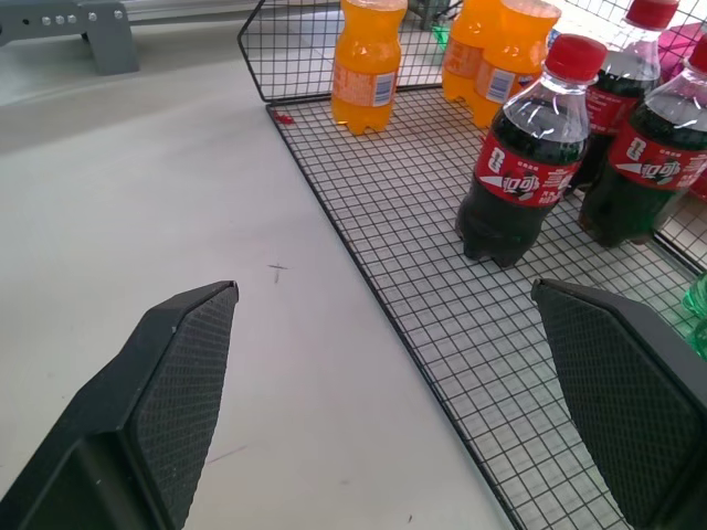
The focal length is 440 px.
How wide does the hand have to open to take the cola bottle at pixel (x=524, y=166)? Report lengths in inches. 2.4 inches.
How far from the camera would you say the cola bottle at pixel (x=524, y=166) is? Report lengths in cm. 27.6 centimeters.
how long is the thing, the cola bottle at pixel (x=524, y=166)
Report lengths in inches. 6.0 inches.
